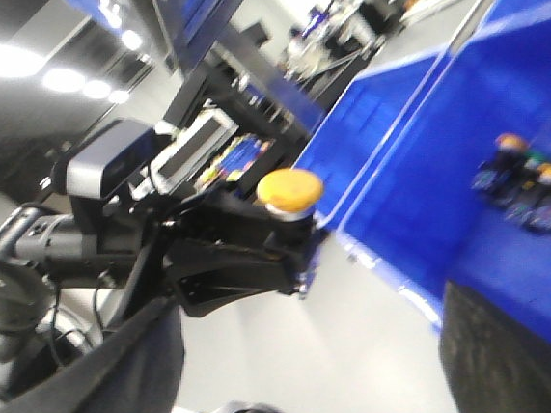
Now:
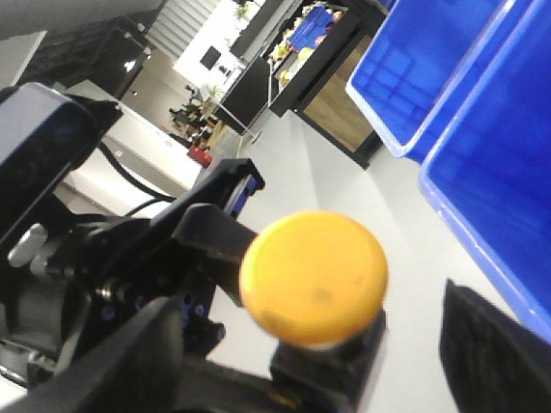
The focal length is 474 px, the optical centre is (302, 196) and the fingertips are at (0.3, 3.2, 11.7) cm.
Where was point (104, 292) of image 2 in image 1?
[168, 223]
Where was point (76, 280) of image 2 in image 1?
[153, 215]
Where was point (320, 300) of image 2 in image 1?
[294, 192]
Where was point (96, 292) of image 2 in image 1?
[162, 224]
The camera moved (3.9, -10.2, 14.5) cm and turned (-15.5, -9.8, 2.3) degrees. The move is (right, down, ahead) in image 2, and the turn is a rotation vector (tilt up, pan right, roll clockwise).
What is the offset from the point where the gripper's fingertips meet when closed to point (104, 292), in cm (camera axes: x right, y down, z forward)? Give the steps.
Same point in image 1: (168, 223)
Lens distortion: small
With the camera's turn undone = (168, 223) rotated by (15.5, 9.8, -2.3) degrees = (250, 98)
Parallax in y = 98 - 292 = -194 px
Pixels from centre = 98 - 196 = -98 px
Depth = (focal length × move down - pixels from centre × move ahead) / parallax = (474 × (-10.2) - (-98) × 14.5) / (-194) = (-4834.8 - (-1421)) / (-194) = -3413.8 / (-194) = 17.6 cm
Right of the camera = (x - centre x) × depth / focal length = (104 - 302) × 17.6 / 474 = -7.4 cm
Down from the camera = (y - centre y) × depth / focal length = (292 - 196) × 17.6 / 474 = 3.6 cm
Offset = (right, down, depth) - fingertips = (-7.4, 3.6, 17.6) - (0.3, 3.2, 11.7) = (-7.7, 0.4, 5.9) cm
Would closing now pinch that exact spot? no
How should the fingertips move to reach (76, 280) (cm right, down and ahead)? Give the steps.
Same point in image 1: (153, 215)
Lens distortion: small
With the camera's turn undone = (153, 215) rotated by (15.5, 9.8, -2.3) degrees = (235, 91)
Parallax in y = 91 - 280 = -189 px
Pixels from centre = 91 - 196 = -105 px
Depth = (focal length × move down - pixels from centre × move ahead) / parallax = (474 × (-10.2) - (-105) × 14.5) / (-189) = (-4834.8 - (-1522.5)) / (-189) = -3312.3 / (-189) = 17.5 cm
Right of the camera = (x - centre x) × depth / focal length = (76 - 302) × 17.5 / 474 = -8.3 cm
Down from the camera = (y - centre y) × depth / focal length = (280 - 196) × 17.5 / 474 = 3.1 cm
Offset = (right, down, depth) - fingertips = (-8.3, 3.1, 17.5) - (0.3, 3.2, 11.7) = (-8.6, -0.1, 5.8) cm
Would closing now pinch that exact spot? no
